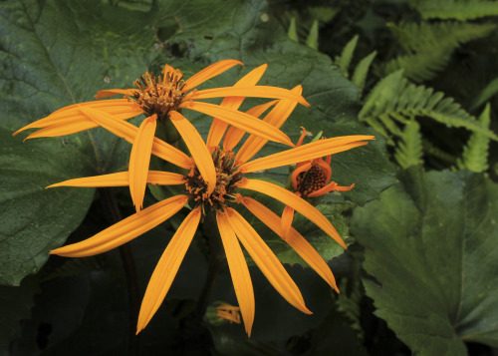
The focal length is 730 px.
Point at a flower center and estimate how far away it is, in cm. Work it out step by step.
Location: (221, 181)
Endpoints: (196, 204), (234, 155)
Apparent size = √((234 - 196)² + (204 - 155)²) = 62 px
Actual size ≈ 1.8 cm
Depth = focal length · actual size / apparent size = 730 · 1.8 / 62 = 21.2 cm
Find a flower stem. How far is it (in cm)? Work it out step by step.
Location: (127, 273)
Endpoints: (110, 189), (137, 353)
Apparent size = √((137 - 110)² + (353 - 189)²) = 166 px
Actual size ≈ 5.8 cm
Depth = focal length · actual size / apparent size = 730 · 5.8 / 166 = 25.5 cm
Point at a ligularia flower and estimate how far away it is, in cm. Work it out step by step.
Location: (221, 203)
Endpoints: (51, 251), (373, 138)
Apparent size = √((373 - 51)² + (251 - 138)²) = 341 px
Actual size ≈ 9.3 cm
Depth = focal length · actual size / apparent size = 730 · 9.3 / 341 = 19.9 cm
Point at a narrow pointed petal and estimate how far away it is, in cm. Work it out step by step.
Location: (123, 179)
Endpoints: (47, 186), (183, 178)
Apparent size = √((183 - 47)² + (186 - 178)²) = 136 px
Actual size ≈ 3.6 cm
Depth = focal length · actual size / apparent size = 730 · 3.6 / 136 = 19.3 cm
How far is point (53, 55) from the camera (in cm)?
26.9
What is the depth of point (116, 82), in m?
0.270
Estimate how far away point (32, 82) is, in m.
0.264
